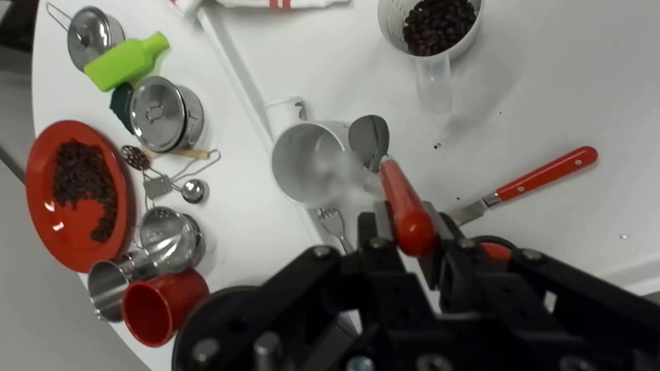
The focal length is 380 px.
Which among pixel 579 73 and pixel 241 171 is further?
pixel 241 171

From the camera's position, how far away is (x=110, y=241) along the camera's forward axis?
614mm

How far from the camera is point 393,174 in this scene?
7.91 inches

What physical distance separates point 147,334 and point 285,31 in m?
0.452

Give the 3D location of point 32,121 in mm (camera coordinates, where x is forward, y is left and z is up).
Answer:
(1151, 902, 195)

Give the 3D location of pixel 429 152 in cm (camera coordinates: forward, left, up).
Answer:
(40.2, -10.6, 3.5)

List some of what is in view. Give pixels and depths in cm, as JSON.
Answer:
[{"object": "small pale grey cylindrical mug", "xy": [294, 165], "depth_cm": 40.2}, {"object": "shallow white tray", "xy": [542, 113], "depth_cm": 35.5}]

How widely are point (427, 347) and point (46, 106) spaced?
78.4cm

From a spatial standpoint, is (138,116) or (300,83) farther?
(138,116)

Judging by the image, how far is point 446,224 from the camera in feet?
0.485

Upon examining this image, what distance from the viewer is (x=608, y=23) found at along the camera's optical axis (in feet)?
1.072

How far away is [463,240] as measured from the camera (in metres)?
0.133

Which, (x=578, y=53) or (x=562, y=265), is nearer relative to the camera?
(x=562, y=265)

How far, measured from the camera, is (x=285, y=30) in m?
0.450

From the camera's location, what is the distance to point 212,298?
48.8 cm

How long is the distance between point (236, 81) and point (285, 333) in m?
0.416

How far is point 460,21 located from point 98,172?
1.859ft

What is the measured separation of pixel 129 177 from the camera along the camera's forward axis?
592mm
